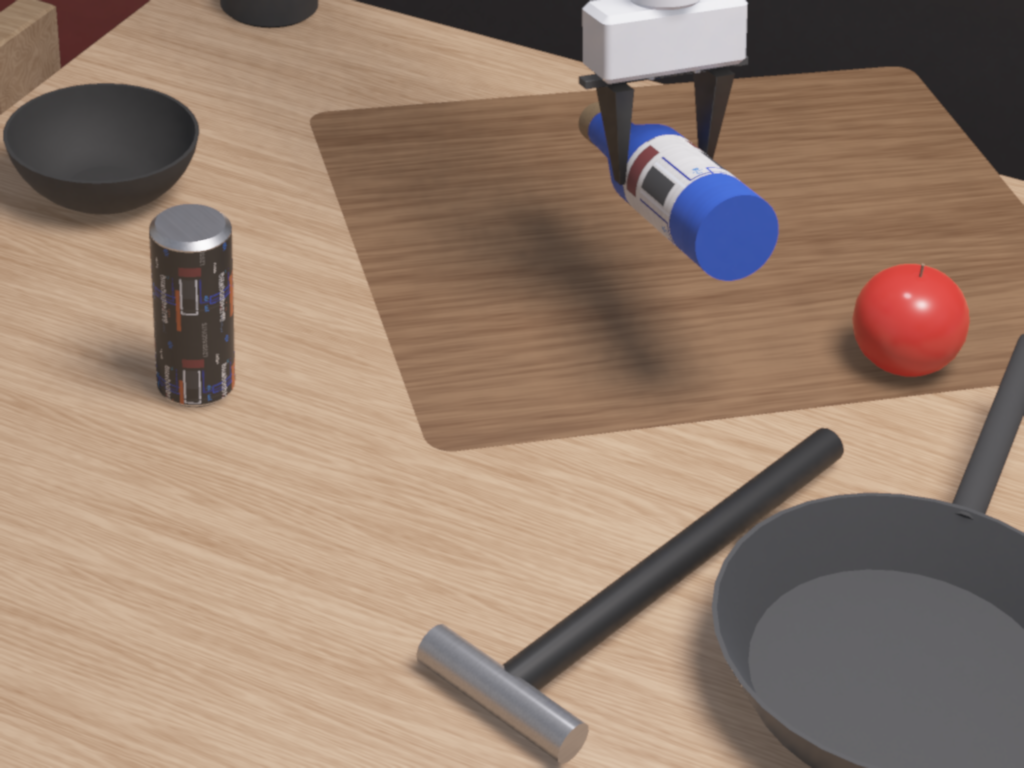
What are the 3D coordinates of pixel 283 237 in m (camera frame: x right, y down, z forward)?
(-0.173, -0.111, 1.578)

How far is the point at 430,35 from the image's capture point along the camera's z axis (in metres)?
1.843

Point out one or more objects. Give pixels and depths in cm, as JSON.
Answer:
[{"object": "hammer", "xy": [613, 607], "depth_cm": 124.7}, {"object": "can", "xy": [193, 304], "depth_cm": 135.3}]

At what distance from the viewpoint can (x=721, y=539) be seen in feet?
4.298

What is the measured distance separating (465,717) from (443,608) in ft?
0.296

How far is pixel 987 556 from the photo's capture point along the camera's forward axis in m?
1.302

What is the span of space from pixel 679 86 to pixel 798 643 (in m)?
0.678

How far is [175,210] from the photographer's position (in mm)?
1356

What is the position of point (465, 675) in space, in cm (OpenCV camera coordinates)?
(-2.7, 16.7, 119.9)

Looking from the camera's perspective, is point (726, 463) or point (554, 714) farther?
point (726, 463)

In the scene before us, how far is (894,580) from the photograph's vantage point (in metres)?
1.311

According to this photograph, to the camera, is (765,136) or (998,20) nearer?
(765,136)

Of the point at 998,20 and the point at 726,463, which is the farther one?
the point at 998,20

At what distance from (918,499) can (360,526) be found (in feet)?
1.155

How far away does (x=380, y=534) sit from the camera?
4.333 feet

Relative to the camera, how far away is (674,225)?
1369 mm

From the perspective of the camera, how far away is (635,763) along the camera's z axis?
1182 millimetres

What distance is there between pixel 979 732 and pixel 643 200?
423 millimetres
